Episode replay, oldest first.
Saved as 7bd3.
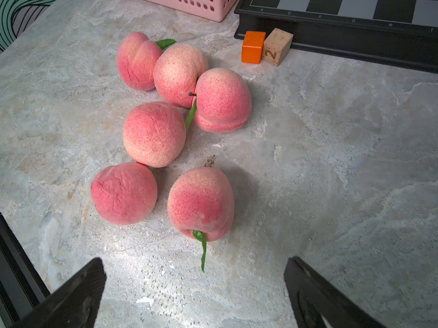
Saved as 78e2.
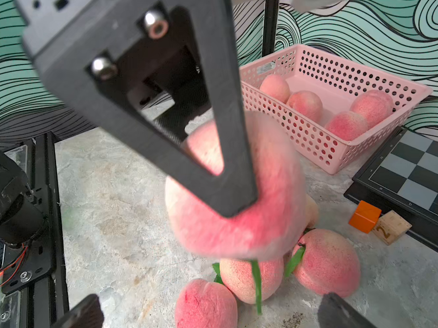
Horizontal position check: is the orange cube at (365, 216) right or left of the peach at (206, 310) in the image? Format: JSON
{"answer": "right"}
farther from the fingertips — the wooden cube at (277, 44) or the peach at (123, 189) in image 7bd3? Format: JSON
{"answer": "wooden cube"}
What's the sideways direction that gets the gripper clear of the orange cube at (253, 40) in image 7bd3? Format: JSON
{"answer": "left"}
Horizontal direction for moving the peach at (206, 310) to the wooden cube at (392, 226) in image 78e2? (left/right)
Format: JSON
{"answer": "right"}
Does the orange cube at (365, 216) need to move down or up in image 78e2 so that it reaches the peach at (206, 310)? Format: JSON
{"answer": "down"}
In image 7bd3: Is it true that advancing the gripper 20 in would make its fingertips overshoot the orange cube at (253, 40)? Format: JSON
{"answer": true}
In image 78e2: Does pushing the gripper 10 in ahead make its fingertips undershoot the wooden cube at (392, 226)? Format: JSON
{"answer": false}
